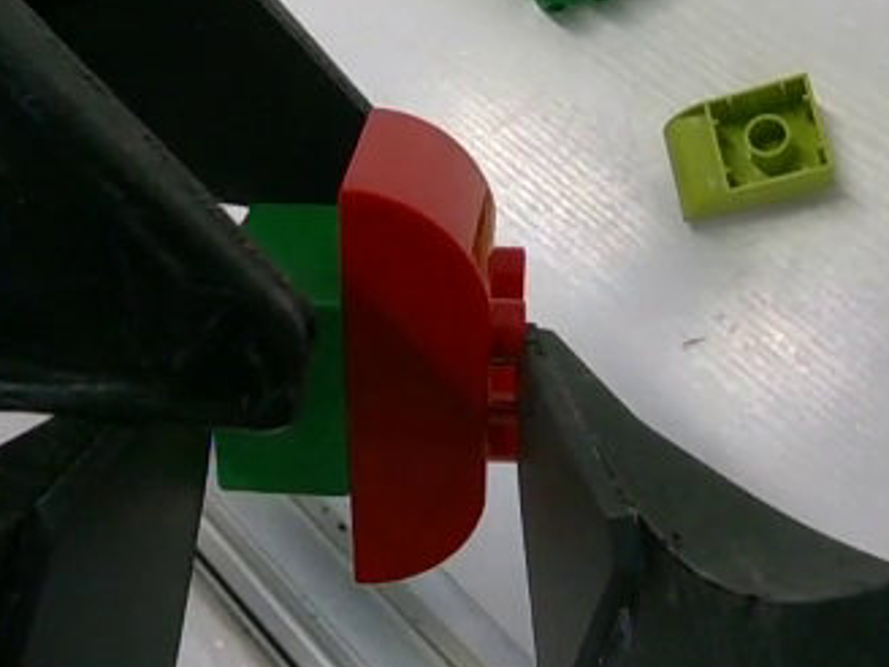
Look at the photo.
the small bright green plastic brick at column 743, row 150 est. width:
45 mm
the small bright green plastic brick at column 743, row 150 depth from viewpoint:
330 mm
